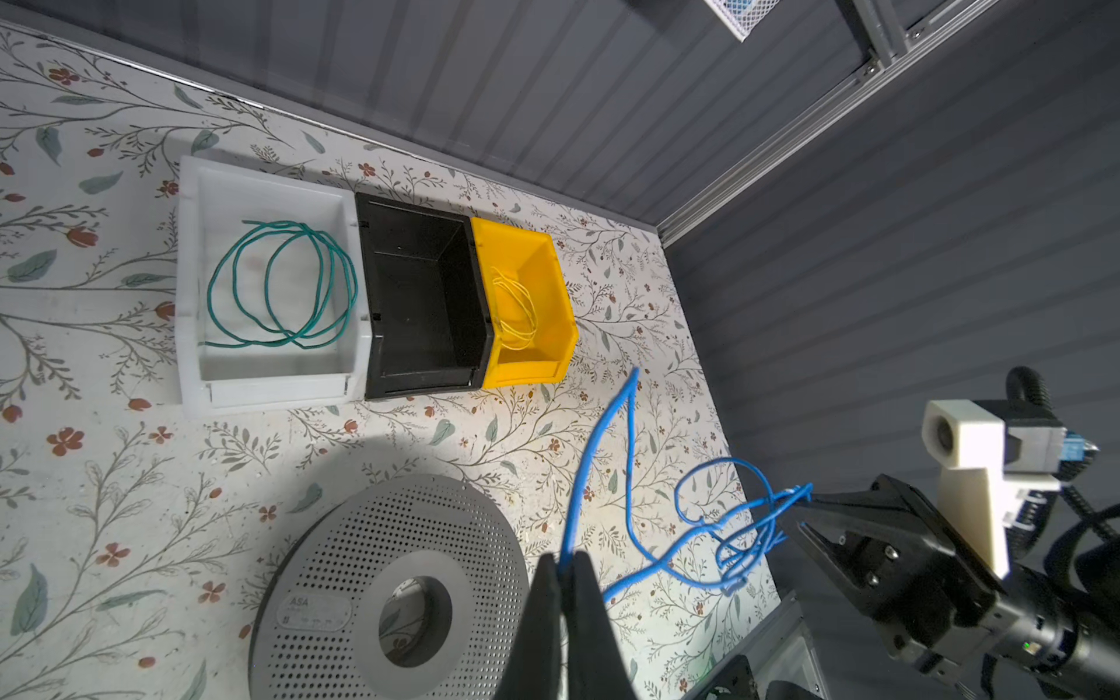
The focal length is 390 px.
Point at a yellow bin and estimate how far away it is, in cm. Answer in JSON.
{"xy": [519, 263], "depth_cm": 55.4}
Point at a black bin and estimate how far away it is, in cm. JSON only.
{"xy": [429, 312], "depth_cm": 46.4}
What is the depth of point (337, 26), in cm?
42.1
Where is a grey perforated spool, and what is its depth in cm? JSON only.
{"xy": [417, 514], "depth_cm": 32.1}
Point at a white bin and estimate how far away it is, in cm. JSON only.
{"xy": [235, 380], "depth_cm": 29.8}
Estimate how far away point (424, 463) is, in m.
0.405
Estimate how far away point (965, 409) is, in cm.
22.7
